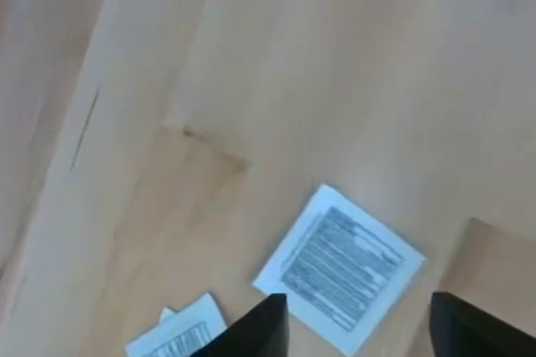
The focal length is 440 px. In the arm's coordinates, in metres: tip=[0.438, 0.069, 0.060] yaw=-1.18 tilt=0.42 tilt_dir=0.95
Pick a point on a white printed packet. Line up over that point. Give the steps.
White printed packet: pixel (343, 265)
Where the gripper would land: (393, 291)
Error right in the picture ≈ -0.019 m
Error up in the picture ≈ 0.010 m
Picture right, in the arm's axes = (cos(yaw), sin(yaw)) = (cos(-1.18), sin(-1.18)) = (0.381, -0.925)
Picture up, in the arm's axes = (-sin(yaw), cos(yaw)) = (0.925, 0.381)
Move = error right · picture right + error up · picture up = -0.019 · (0.381, -0.925) + 0.010 · (0.925, 0.381) = (0.002, 0.021) m
Target = tip + move = (0.438, 0.069) + (0.002, 0.021) = (0.440, 0.090) m
Distance to move = √(0.002² + 0.021²) = 0.021 m
Lined up already (within 0.02 m)? 0.021 ≥ 0.02, so no
